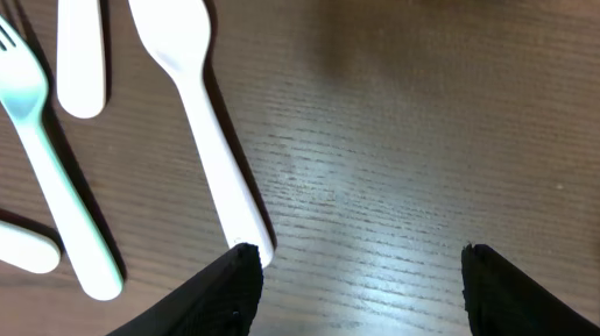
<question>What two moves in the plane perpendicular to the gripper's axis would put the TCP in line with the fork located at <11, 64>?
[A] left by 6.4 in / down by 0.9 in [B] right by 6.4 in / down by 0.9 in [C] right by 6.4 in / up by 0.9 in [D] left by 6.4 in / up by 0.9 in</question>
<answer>D</answer>
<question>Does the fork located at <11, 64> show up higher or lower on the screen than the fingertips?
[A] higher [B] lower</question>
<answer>A</answer>
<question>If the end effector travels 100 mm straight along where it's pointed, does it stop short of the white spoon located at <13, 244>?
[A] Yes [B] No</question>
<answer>B</answer>
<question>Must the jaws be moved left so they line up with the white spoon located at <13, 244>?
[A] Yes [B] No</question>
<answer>A</answer>
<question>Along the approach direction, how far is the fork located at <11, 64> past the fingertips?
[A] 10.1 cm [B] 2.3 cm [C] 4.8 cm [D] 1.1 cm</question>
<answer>A</answer>
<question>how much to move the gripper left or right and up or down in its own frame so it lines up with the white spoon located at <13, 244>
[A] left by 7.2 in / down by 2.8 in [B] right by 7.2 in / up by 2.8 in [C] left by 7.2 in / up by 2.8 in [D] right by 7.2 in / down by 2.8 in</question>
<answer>A</answer>
